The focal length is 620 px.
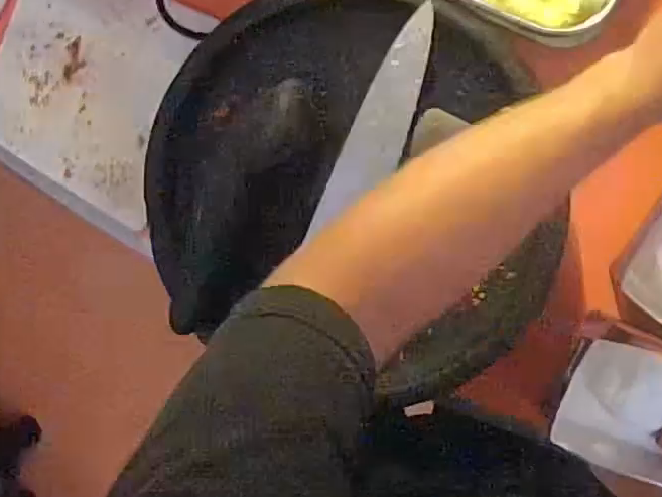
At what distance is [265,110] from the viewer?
469mm

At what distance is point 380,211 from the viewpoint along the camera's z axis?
0.307 meters

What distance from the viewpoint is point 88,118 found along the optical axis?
572mm

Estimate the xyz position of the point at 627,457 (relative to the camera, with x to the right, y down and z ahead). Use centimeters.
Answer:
(26.5, 20.3, 50.9)

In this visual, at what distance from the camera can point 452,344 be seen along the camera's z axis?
476 millimetres

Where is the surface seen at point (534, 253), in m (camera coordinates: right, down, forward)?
(0.159, 0.005, 0.466)

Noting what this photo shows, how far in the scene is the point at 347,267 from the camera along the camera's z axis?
31.1 centimetres

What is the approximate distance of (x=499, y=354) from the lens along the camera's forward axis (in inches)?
18.96

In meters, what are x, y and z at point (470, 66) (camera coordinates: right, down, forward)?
(0.105, -0.141, 0.454)

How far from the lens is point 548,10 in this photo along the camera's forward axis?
0.465 metres

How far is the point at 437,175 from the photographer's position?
1.001 feet

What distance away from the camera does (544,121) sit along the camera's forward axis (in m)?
0.307
